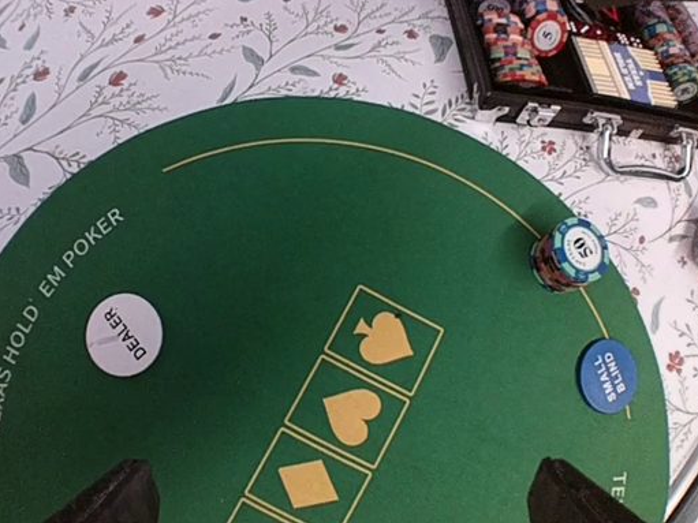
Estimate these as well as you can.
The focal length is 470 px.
What depth would a depth sensor at the camera report for the spot at [364, 318] (cm)? A rough figure will do. -> 26
Can you tell how far the spot at [11, 344] is from the camera (cm)? A rough figure will do. -> 23
is the spot at [183, 333] closer than 10 cm to the camera
Yes or no? -> no
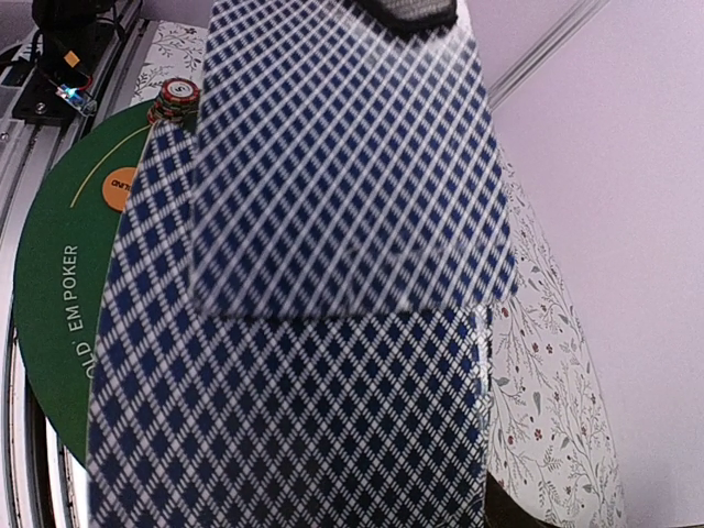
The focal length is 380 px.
What depth would a depth sensor at the camera report for the spot at [630, 244] (cm)? A rough figure will do. -> 51
Can you tell how far the spot at [570, 28] is from the camera (cm)? A rough figure will do. -> 57
is the spot at [120, 165] closer than 60 cm to the camera
Yes or no? -> yes
